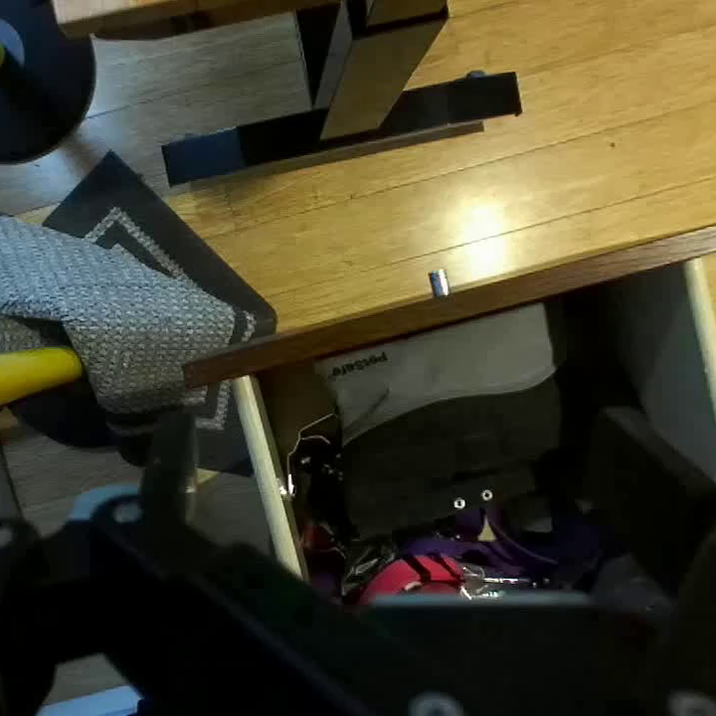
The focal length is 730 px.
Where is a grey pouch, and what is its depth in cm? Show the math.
Pixel: (447, 367)
Endpoints: (341, 450), (559, 391)
Apparent size = sqrt((559 - 341)^2 + (450 - 391)^2) = 226 px
Actual size ≈ 16.6 cm
Distance from the camera = focal length * actual size / apparent size = 730 * 16.6 / 226 = 53.6 cm
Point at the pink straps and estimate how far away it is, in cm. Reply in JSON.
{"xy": [415, 574], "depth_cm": 56.7}
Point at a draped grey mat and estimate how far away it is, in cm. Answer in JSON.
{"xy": [59, 282], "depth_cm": 119.0}
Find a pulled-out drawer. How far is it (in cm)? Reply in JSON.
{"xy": [476, 303], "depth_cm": 43.7}
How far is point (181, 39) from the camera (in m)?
1.375
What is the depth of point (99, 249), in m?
1.331
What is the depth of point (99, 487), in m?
1.428
